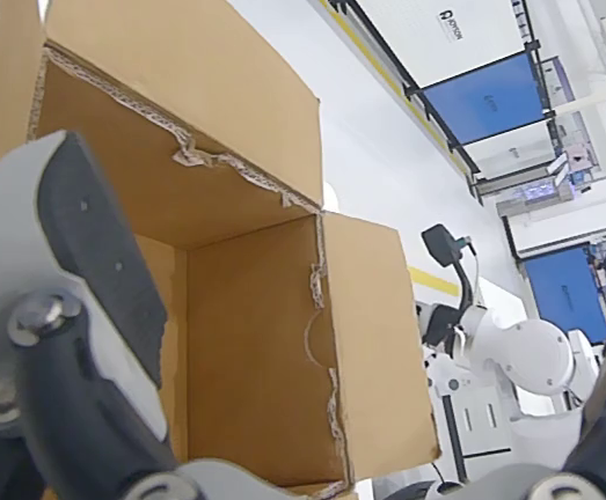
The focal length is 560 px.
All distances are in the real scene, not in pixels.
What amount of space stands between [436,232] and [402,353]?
0.646ft

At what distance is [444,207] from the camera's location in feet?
15.182

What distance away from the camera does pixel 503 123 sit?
498.5 cm

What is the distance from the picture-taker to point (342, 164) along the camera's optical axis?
2792 millimetres

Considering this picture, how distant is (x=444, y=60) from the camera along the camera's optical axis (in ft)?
12.824

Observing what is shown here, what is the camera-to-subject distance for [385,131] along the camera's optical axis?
11.918ft

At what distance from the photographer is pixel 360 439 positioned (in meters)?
0.479

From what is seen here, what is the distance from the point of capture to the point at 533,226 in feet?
23.029

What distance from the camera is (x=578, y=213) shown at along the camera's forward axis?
22.356 ft

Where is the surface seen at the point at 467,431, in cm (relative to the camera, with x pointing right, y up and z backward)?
(87.0, -95.1, -303.0)

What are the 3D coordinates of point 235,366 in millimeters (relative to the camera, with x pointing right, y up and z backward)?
(-59, -103, -532)

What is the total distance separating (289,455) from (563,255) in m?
7.397

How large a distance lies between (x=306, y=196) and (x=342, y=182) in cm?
225.7

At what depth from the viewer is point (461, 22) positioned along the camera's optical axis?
348.9 cm

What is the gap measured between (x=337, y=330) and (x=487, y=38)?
3784 mm

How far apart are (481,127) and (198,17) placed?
5077 mm

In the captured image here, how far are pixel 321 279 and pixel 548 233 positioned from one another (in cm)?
718.4

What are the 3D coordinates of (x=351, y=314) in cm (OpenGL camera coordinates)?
(4.5, -5.7, -51.8)
